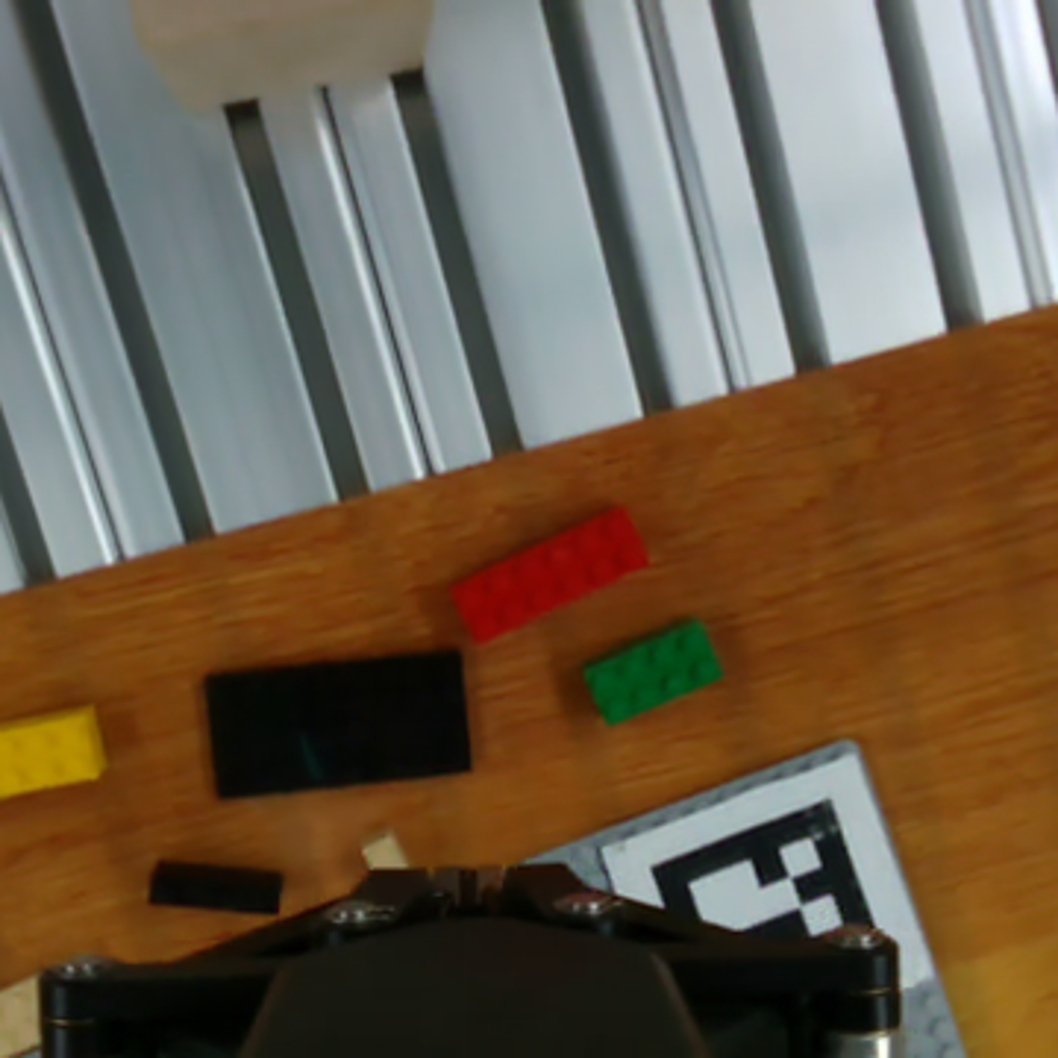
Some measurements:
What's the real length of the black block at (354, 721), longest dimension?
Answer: around 6.3cm
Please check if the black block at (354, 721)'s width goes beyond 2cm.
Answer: yes
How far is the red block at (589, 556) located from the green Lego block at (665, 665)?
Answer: around 3.4cm
